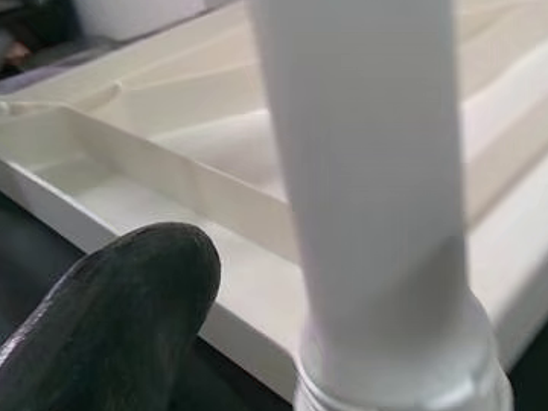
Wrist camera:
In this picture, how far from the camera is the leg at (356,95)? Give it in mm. Approximately 87 millimetres.
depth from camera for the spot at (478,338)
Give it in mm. It's about 119 millimetres away.
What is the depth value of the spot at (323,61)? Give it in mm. It's 86 millimetres away.
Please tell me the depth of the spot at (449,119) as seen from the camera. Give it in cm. Its depth is about 9.2 centimetres.
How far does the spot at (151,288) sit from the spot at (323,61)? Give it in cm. approx 3.8 centimetres
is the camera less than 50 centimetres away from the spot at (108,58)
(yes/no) yes
